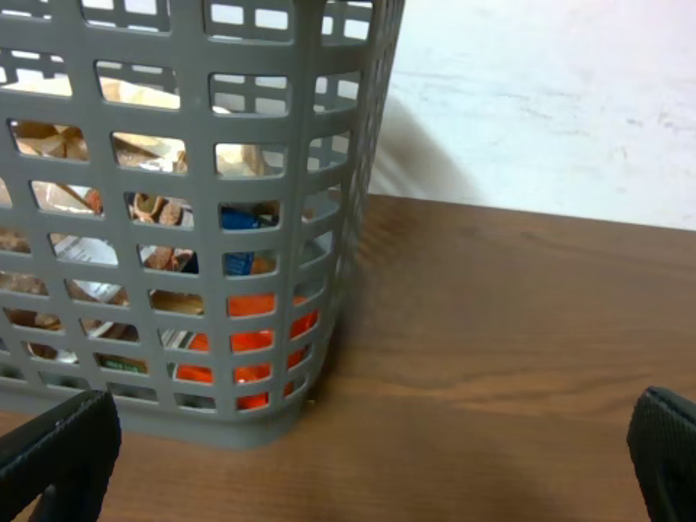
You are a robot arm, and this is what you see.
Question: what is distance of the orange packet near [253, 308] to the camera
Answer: The depth is 22.1 cm.

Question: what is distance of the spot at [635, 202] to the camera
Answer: The depth is 58.6 cm.

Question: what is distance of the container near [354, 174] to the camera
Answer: The depth is 20.7 cm.

